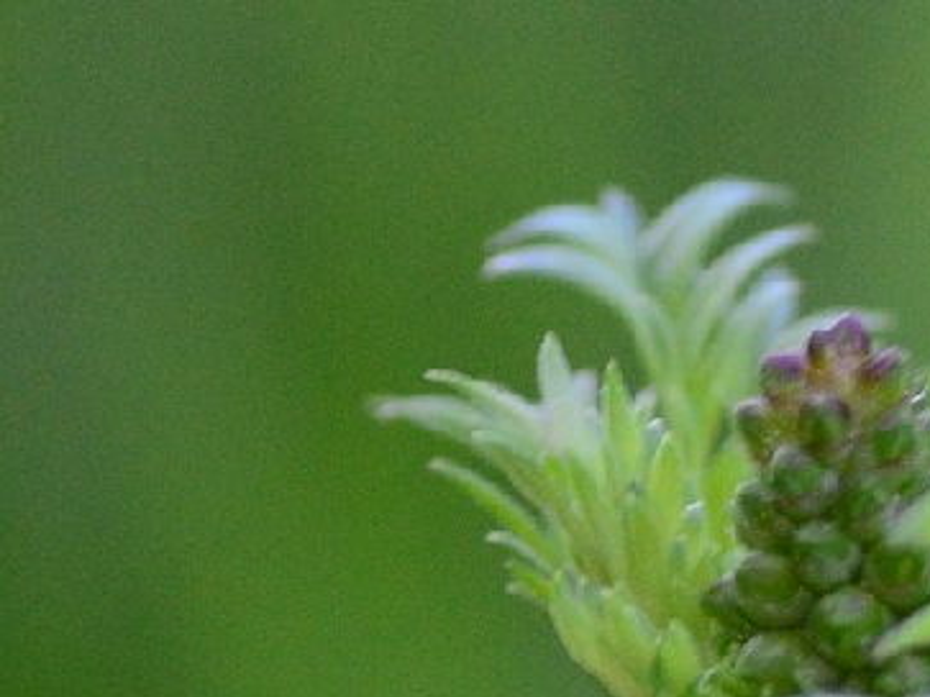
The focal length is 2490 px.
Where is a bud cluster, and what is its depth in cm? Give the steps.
Pixel: (833, 526)
Edge pixels: (833, 690), (844, 316)
Size in the image = √((844 − 833)² + (690 − 316)²) = 374 px
Physical size ≈ 1.5 cm
Depth = focal length × physical size / size in the image = 2490 × 1.5 / 374 = 10.0 cm
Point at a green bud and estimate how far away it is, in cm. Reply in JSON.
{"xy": [782, 664], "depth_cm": 10.0}
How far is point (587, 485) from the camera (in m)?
0.109
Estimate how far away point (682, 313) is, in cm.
11.9
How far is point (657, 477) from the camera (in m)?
0.110
